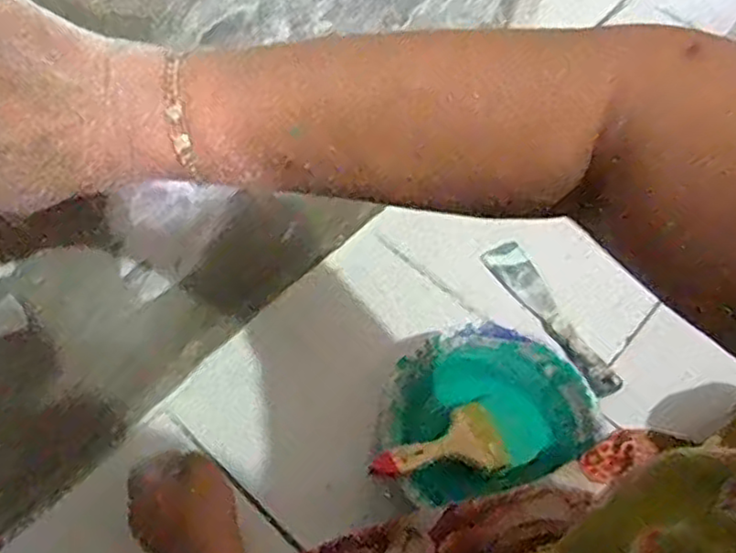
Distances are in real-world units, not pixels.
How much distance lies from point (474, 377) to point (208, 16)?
426 millimetres

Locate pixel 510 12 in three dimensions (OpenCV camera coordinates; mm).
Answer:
(153, -283, 730)

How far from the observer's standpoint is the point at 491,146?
0.281 metres

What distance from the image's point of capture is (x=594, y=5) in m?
1.111

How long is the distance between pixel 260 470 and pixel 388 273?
10.01 inches

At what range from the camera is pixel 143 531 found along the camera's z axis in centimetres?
51.6

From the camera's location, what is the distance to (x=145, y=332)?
56.8 cm

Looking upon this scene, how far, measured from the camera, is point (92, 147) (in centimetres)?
28.0

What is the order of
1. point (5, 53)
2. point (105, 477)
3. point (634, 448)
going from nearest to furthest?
point (5, 53) < point (634, 448) < point (105, 477)

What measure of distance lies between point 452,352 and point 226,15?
0.391 m

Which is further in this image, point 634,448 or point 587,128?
point 634,448

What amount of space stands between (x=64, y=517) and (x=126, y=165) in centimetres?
49.6

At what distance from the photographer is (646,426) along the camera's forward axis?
68.4cm

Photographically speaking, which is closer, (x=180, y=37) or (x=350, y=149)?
(x=350, y=149)

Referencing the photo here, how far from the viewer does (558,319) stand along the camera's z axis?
0.747 meters

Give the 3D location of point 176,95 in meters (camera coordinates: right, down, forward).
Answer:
(-0.080, -0.075, 0.283)

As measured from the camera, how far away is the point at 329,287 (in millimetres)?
764

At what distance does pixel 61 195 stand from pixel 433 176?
6.24 inches

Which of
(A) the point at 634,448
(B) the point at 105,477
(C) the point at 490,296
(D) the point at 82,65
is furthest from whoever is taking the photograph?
(C) the point at 490,296

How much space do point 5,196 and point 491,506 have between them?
0.474 m

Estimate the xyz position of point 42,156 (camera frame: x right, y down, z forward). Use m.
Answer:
(-0.128, -0.047, 0.267)

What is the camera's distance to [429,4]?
0.583 m

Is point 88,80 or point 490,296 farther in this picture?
point 490,296
